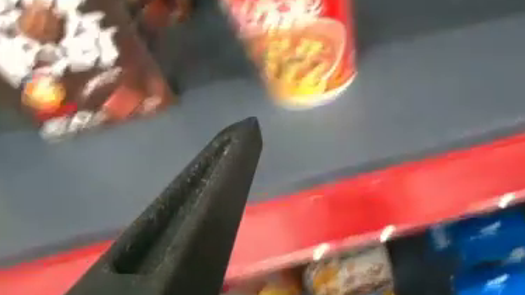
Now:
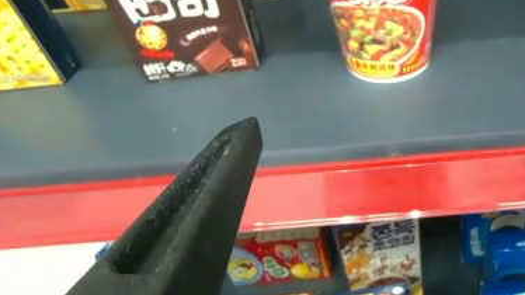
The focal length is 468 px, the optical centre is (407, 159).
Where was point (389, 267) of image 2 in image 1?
[358, 276]
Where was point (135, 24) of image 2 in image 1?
[21, 81]
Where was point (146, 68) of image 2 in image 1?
[48, 124]
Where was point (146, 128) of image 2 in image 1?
[58, 193]
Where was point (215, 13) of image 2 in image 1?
[114, 54]
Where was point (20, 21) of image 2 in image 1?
out of view
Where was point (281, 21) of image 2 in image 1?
[194, 48]
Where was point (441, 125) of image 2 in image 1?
[379, 138]
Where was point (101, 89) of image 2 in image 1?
out of view
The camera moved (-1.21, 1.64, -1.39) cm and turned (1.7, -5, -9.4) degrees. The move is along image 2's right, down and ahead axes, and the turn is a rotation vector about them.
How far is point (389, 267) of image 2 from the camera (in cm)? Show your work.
In image 1: (358, 276)
Lens distortion: small
Without the rotation = (358, 276) rotated by (-1.7, 5, 9.4) degrees = (379, 284)
Parallax in y = 284 − 267 = 17 px
Pixels from centre = 284 − 159 = 125 px
Depth = (focal length × move down − pixels from centre × move ahead) ÷ parallax = (468 × 1.64 − 125 × (-1.39)) ÷ 17 = (767.52 − (-173.75)) ÷ 17 = 941.27 ÷ 17 = 55.4 cm
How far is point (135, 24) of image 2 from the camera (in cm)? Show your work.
In image 1: (21, 81)
Lens distortion: too large to triangulate
Estimated depth ≈ 30.3 cm
